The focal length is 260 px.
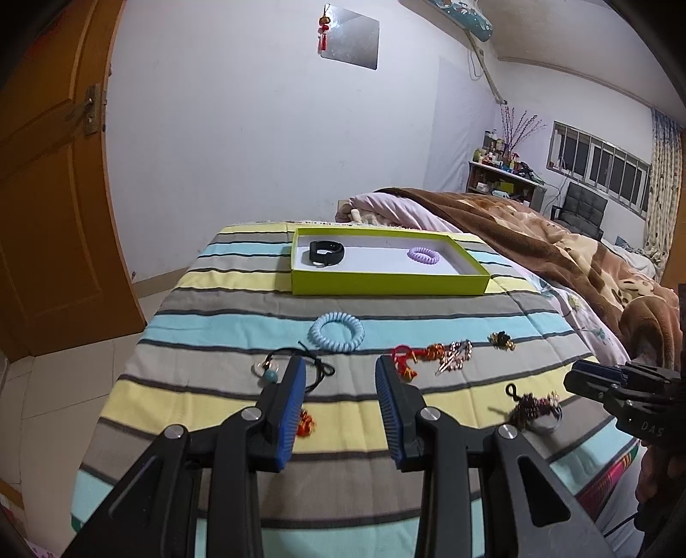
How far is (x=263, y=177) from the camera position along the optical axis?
120.2 centimetres

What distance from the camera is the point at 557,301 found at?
0.447m

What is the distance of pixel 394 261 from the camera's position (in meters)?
0.410

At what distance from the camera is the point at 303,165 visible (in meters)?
1.283

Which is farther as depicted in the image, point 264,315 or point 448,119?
point 448,119

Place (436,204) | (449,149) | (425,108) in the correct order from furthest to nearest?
(449,149), (425,108), (436,204)

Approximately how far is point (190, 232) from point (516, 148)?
2.854 metres

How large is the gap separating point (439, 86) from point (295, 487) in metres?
2.282

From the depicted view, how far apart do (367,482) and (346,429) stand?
45mm

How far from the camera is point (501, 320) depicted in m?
0.303

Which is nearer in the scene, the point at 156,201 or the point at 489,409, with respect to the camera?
the point at 489,409

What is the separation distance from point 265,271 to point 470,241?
1.451ft

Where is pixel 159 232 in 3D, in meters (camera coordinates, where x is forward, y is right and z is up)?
(1.033, -0.868, 0.303)

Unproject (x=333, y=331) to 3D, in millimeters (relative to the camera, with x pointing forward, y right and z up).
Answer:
(267, -6, -37)

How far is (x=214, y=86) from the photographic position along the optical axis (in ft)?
2.662

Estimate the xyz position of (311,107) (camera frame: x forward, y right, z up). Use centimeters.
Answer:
(111.6, -14.1, 97.9)

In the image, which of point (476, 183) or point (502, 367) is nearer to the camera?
point (502, 367)

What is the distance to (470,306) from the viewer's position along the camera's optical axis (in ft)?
1.059

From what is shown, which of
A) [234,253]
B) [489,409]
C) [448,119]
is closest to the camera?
[489,409]

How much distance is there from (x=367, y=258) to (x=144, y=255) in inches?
47.02

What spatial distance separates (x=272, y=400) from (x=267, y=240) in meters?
0.405

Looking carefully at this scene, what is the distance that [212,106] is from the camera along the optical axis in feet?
2.833

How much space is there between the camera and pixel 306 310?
0.291 metres
